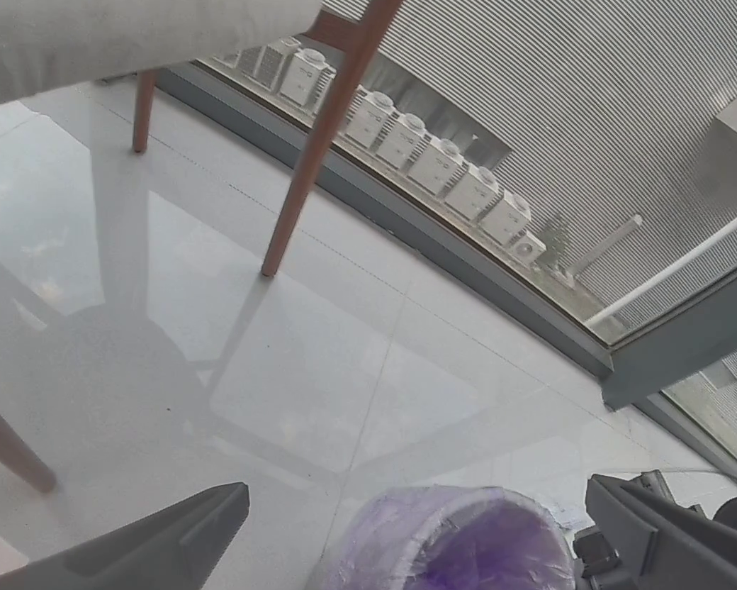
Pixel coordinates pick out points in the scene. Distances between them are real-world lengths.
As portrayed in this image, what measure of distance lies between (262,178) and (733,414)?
5.517 ft

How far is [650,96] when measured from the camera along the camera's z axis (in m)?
0.50

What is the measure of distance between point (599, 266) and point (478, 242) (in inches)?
11.69

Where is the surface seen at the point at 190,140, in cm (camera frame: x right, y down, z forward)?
(-35.2, -30.0, 66.0)

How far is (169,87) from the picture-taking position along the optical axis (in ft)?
2.18

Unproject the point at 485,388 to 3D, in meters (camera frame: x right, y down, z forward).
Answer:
(0.221, 0.178, 0.664)

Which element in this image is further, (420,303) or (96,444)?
(420,303)

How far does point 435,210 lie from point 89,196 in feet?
2.17

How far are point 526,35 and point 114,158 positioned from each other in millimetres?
738

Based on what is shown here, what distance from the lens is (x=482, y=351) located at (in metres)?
0.71

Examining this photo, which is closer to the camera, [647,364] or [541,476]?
[541,476]

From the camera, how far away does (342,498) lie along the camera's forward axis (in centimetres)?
45.2

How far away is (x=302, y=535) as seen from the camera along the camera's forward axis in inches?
15.90

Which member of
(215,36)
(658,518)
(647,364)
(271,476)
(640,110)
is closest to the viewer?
(658,518)

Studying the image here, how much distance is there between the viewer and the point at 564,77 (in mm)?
537

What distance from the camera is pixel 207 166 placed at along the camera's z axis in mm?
647

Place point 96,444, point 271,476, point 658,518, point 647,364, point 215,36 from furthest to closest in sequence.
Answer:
point 647,364, point 271,476, point 96,444, point 215,36, point 658,518

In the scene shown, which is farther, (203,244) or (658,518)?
(203,244)

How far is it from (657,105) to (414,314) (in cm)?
60.7

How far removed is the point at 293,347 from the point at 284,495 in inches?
8.28

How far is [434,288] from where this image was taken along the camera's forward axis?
29.27 inches

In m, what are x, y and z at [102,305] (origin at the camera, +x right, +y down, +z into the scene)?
(-0.358, 0.011, 0.440)

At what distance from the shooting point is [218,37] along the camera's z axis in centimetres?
12.8
